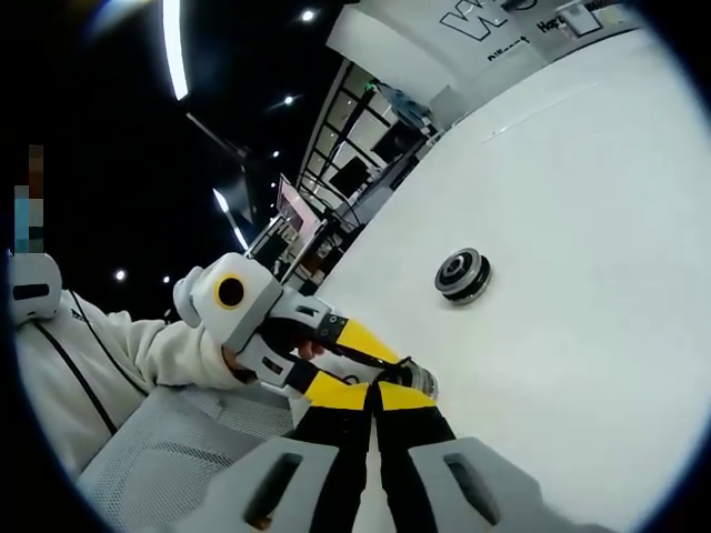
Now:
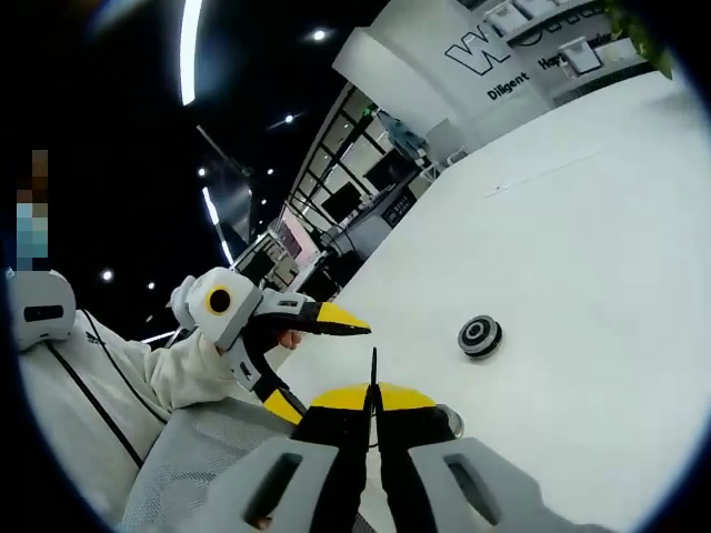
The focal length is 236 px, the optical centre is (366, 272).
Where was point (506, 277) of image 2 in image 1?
[497, 209]
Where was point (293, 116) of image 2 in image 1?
[293, 97]
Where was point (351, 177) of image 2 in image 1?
[358, 151]
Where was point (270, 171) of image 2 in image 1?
[276, 153]
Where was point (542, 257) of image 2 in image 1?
[539, 182]
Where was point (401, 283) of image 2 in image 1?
[393, 238]
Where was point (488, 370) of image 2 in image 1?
[471, 314]
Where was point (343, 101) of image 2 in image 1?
[343, 78]
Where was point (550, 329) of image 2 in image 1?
[554, 258]
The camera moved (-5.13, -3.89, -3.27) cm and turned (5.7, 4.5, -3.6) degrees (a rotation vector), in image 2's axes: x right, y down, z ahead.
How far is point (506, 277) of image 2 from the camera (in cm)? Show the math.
In image 1: (497, 209)
Lens distortion: too large to triangulate
Depth by eye ≈ 24.9 cm
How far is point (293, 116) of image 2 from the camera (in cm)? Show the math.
In image 1: (293, 97)
Lens distortion: too large to triangulate
Depth by eye ≈ 294.4 cm
